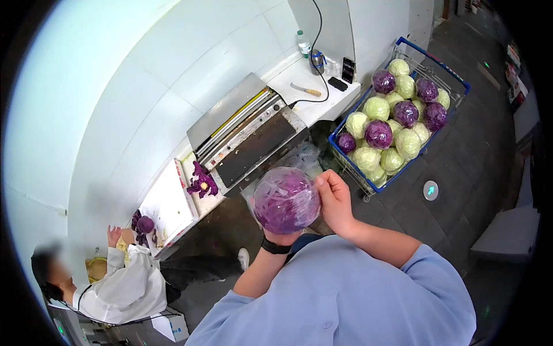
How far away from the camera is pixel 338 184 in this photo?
1.006ft

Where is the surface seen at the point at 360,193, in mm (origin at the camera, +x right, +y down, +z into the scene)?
(717, 209, 1359)

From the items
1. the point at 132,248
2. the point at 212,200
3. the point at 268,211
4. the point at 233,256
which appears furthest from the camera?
the point at 233,256

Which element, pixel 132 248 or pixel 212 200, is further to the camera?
pixel 212 200

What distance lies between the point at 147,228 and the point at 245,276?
0.997 meters

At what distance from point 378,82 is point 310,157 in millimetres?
708

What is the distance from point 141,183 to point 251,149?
892 millimetres

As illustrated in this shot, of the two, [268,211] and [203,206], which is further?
[203,206]

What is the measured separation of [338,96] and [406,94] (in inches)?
14.24

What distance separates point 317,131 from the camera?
147.8 cm

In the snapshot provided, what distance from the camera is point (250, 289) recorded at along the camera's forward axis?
35.4cm

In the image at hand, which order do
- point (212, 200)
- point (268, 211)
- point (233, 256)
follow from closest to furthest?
point (268, 211) → point (212, 200) → point (233, 256)

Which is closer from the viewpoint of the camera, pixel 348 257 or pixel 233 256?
pixel 348 257

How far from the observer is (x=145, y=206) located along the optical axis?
111.3cm

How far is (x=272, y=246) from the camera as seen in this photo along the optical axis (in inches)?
14.53

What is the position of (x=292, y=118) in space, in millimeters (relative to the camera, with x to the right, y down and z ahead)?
(76, -217, 749)

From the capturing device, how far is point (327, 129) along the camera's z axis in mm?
1339

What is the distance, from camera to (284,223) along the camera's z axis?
0.902 ft

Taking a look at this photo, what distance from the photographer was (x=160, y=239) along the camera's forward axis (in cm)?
94.3

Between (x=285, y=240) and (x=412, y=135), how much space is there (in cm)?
62.2

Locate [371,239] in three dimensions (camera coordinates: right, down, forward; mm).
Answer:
(185, 136, 284)

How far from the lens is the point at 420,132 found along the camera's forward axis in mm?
579

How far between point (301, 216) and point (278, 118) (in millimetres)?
581
